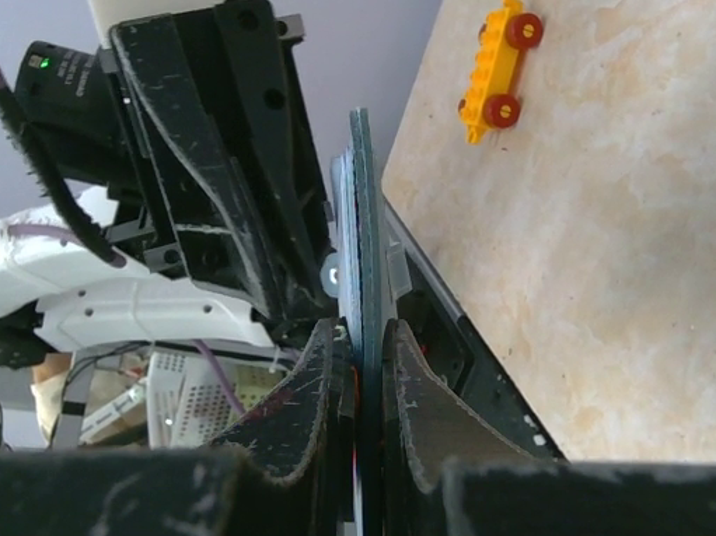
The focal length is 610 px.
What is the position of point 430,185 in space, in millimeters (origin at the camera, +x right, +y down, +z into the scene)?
(75, -85, 618)

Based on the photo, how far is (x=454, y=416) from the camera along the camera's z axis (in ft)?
0.283

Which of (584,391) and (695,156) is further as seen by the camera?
(584,391)

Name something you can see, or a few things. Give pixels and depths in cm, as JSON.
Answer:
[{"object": "yellow toy car", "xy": [496, 62], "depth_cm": 47.4}]

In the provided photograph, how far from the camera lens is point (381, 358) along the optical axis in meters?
0.114

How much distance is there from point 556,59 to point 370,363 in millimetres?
399

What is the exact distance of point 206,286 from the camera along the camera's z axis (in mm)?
232

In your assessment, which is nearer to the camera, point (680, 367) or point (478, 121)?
point (680, 367)

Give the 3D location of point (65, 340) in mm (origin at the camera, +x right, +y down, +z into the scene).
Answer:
(-249, 62, 529)

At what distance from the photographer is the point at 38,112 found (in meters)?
0.281

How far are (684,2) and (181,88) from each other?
0.287 metres

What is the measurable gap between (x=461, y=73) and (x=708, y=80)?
1.027ft

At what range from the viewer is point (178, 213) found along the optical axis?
224 millimetres

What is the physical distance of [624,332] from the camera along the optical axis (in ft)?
1.093

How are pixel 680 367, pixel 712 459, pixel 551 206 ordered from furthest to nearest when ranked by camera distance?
pixel 551 206 → pixel 680 367 → pixel 712 459

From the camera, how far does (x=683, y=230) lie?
30.5cm

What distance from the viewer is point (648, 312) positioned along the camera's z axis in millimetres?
319

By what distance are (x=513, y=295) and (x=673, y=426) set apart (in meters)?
0.166
